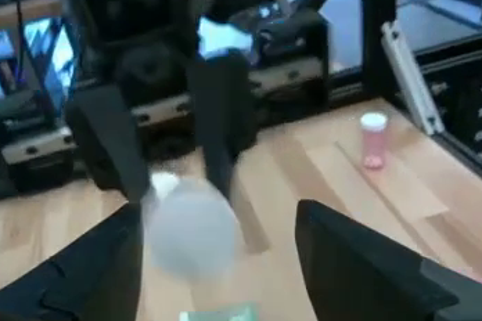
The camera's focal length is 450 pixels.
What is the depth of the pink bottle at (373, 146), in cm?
51.4
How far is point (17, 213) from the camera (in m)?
0.593
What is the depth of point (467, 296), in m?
0.061
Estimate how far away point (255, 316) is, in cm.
38.6
